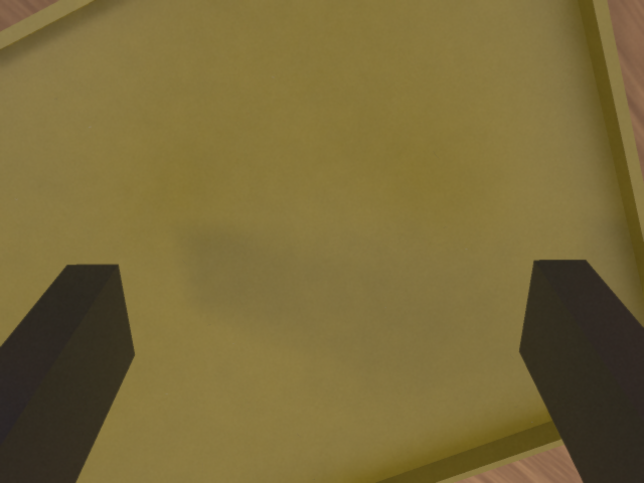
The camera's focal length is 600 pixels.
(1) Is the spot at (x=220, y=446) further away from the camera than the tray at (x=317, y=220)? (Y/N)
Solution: Y.
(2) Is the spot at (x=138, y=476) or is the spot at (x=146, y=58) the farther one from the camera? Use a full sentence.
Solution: As for the spot at (x=138, y=476) and the spot at (x=146, y=58), the farther away is the spot at (x=138, y=476).
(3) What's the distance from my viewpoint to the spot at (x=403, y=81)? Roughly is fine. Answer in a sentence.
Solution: The distance from the camera to the spot at (x=403, y=81) comes out to 14 centimetres.
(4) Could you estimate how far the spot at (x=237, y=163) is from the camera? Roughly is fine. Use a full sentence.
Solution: Measured from the camera, the spot at (x=237, y=163) is 15 centimetres away.
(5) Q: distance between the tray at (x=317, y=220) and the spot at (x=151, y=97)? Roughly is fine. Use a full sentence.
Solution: The spot at (x=151, y=97) lies at a distance from the tray at (x=317, y=220) of about 5 centimetres.
